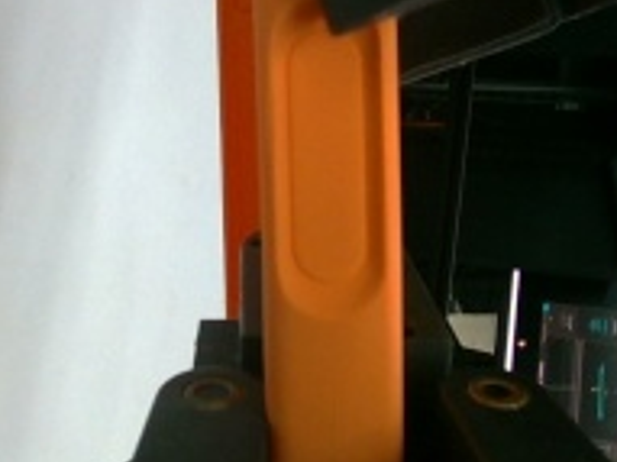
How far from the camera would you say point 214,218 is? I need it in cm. Maybe 36.9 cm.
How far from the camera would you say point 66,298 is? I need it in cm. Maybe 23.7 cm.
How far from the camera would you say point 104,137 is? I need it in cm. Maybe 25.4 cm.
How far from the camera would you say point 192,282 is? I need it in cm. Maybe 34.7 cm.
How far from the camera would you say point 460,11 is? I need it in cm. Maybe 12.5 cm.
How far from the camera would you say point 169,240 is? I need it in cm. Maybe 31.7 cm.
